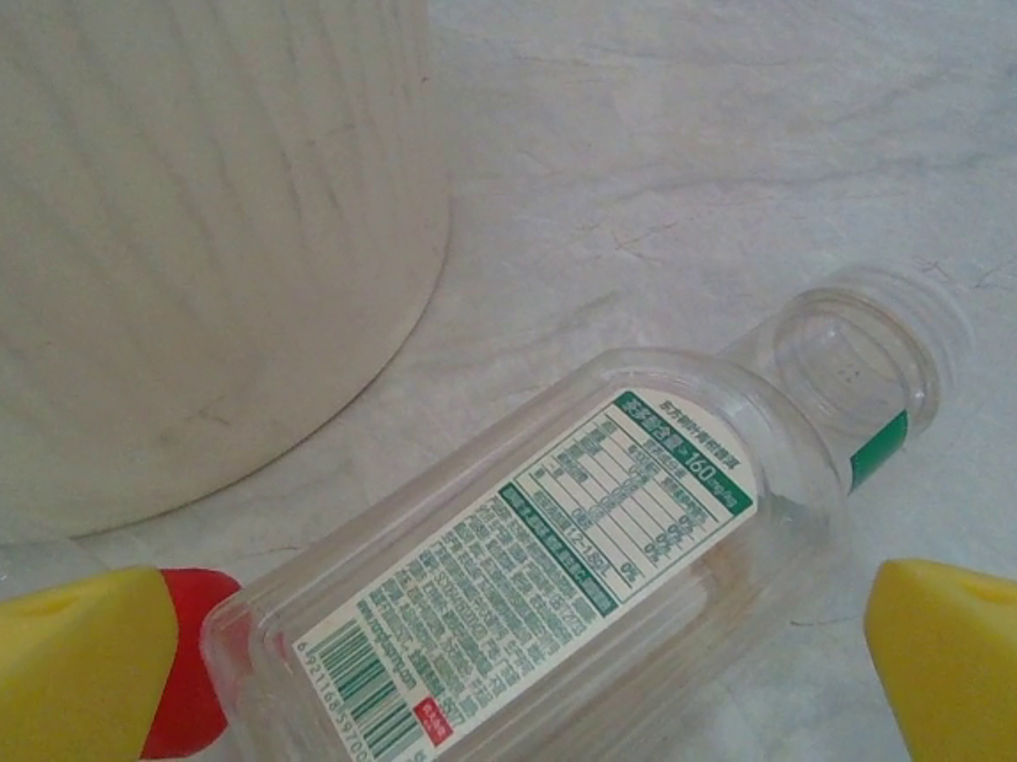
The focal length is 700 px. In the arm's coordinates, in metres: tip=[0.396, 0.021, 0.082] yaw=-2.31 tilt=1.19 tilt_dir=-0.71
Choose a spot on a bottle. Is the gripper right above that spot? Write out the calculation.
Bottle: at (525, 606)
Spot straight below the gripper: (524, 632)
Gap right in the picture ≈ 0.000 m
Gap up in the picture ≈ 0.004 m
Picture right, in the arm's axes = (cos(yaw), sin(yaw)) = (cos(-2.31), sin(-2.31)) = (-0.674, -0.739)
Picture up, in the arm's axes = (-sin(yaw), cos(yaw)) = (0.739, -0.674)
Move = gap right · picture right + gap up · picture up = 0.000 · (-0.674, -0.739) + 0.004 · (0.739, -0.674) = (0.003, -0.003) m
Goal = tip + move = (0.396, 0.021) + (0.003, -0.003) = (0.399, 0.018) m
Distance to move = √(0.003² + (-0.003)²) = 0.004 m
Lined up (within 0.02 m)? 0.004 < 0.02, so yes
